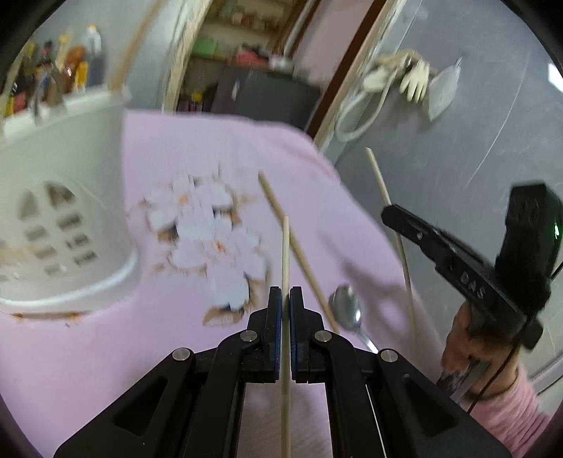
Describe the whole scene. A pinkish table with a floral pattern stands in a cluttered room with a grey wall. Thin wooden sticks and a metal spoon can be seen, with a large white container to the left. Black gripper parts reach in from the bottom, and a person's hand holds another black device on the right.
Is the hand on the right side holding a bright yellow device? No, the device is black.
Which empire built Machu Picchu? The Inca Empire built Machu Picchu.
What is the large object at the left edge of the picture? It is a white container with a shiny pattern on its side.
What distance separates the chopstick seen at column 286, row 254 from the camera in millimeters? 148 mm.
